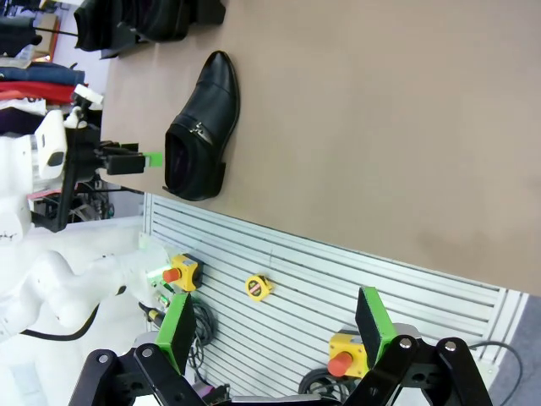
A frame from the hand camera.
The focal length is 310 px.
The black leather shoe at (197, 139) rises 90 mm from the table.
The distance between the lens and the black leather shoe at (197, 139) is 483 mm.
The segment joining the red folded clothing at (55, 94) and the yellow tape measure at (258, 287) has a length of 1510 mm.
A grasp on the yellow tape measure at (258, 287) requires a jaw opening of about 59 mm.
